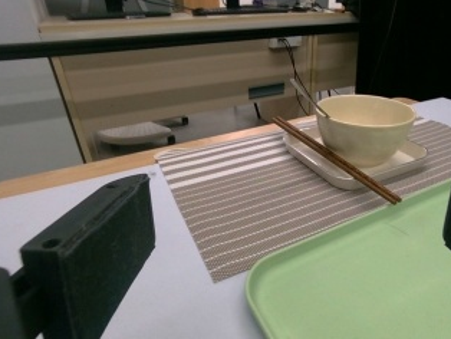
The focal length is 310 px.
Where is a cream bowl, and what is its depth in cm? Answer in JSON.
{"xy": [365, 127], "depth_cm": 33.4}
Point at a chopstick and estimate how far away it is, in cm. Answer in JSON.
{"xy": [302, 137], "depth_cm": 42.0}
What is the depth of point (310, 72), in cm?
167.2
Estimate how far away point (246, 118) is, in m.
2.251
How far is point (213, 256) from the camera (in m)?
0.260
